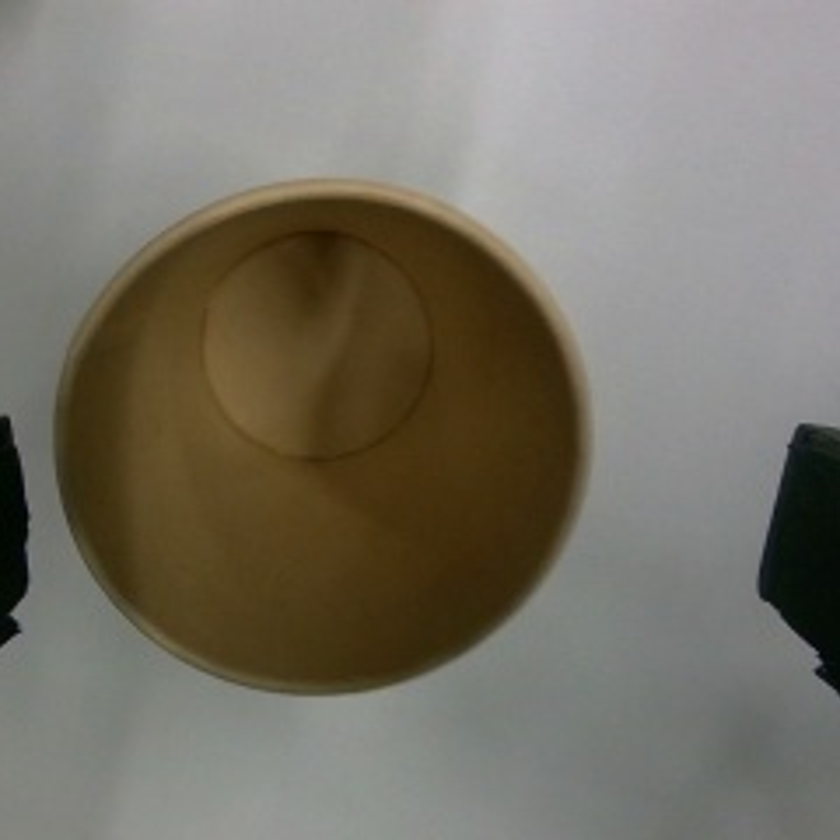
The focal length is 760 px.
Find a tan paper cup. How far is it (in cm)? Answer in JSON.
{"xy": [323, 411], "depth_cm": 18.0}
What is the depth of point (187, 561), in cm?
12.9
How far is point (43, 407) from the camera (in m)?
0.182
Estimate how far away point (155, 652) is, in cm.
20.3
